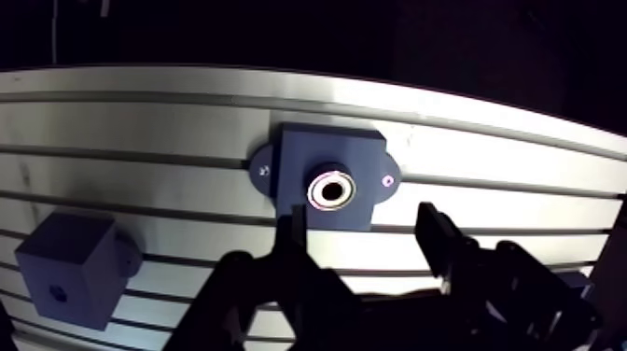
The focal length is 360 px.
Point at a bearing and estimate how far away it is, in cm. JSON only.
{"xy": [331, 190], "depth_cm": 26.2}
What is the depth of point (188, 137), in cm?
26.6
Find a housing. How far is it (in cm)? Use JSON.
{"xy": [313, 149], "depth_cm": 25.1}
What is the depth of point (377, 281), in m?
0.33
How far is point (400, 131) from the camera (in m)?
0.27
